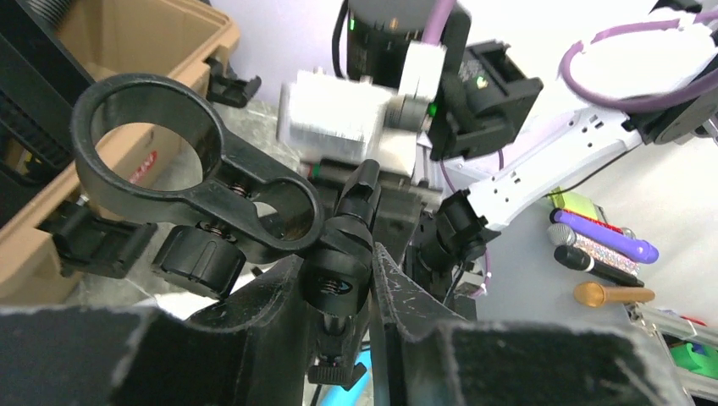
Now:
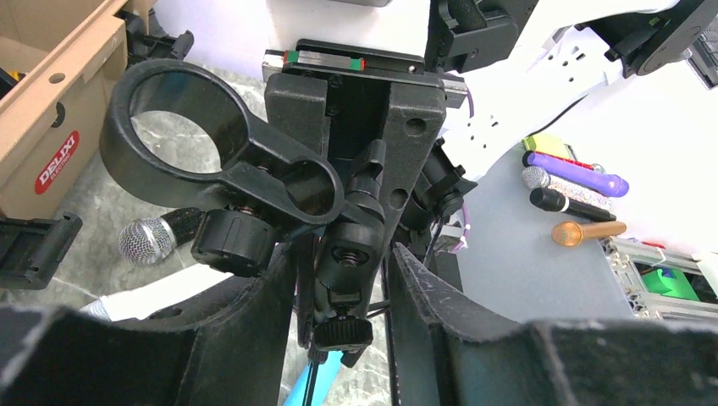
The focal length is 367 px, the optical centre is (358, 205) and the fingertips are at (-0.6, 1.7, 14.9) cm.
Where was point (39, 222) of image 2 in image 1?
[126, 224]
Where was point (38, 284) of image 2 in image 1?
[121, 274]
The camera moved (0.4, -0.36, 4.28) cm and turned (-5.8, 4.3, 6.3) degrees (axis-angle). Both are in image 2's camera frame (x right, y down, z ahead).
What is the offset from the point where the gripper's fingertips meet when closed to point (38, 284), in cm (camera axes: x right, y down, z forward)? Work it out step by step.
In image 1: (121, 274)
Lens distortion: small
With the camera's turn undone = (121, 274) rotated by (5.8, -4.3, -6.3) degrees = (92, 267)
Shift in x = 92 - 38 = 54 px
Pixels from centre = 92 - 358 = -266 px
Depth = (focal length × move right - pixels from centre × move ahead) / shift = (367 × 0.4 - (-266) × 4.28) / 54 = (146.8 - (-1138.48)) / 54 = 1285.28 / 54 = 23.8 cm
Right of the camera ≈ -21.0 cm
Down from the camera ≈ 5.2 cm
Offset = (right, down, depth) - fingertips = (-21.0, 5.2, 23.8) - (-0.6, 1.7, 14.9) = (-20.4, 3.5, 8.9) cm
Between the fingers? no
